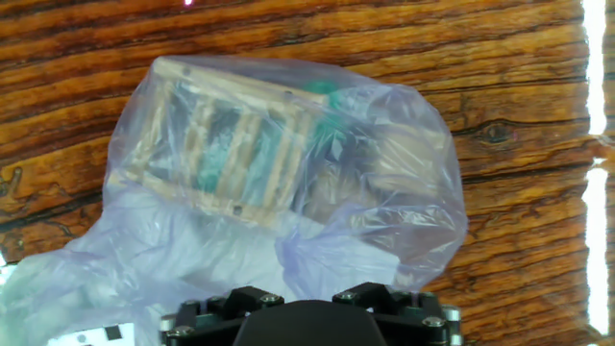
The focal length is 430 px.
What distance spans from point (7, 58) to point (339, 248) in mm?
349

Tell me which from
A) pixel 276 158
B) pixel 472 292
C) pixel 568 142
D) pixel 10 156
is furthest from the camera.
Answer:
pixel 472 292

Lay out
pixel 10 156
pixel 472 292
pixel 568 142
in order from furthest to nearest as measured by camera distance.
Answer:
pixel 472 292 → pixel 568 142 → pixel 10 156

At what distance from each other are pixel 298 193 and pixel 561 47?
1.022 feet

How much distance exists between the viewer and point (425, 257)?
36.3 centimetres

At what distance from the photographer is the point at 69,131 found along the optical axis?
0.418 metres

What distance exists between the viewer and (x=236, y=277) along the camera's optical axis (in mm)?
371

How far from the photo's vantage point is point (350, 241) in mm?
365

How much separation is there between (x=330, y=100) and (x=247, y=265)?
0.156m

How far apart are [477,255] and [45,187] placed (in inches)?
18.05

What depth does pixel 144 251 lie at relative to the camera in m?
0.365

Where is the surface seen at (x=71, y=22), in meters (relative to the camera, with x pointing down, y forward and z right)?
(-0.142, 0.396, -0.218)

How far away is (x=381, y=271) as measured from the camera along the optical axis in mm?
362

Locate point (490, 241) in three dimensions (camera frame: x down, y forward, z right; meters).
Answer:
(0.070, 0.487, 0.200)

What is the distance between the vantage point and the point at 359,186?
1.176ft

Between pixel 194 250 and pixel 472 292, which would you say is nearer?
pixel 194 250

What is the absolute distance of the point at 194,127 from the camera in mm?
377

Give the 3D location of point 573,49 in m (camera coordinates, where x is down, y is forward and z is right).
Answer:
(-0.132, 0.442, 0.266)

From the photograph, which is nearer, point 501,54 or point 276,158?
point 276,158

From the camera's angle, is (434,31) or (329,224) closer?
(329,224)

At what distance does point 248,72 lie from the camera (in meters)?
0.385

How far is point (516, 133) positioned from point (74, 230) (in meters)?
0.467

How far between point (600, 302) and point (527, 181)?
18.9 cm
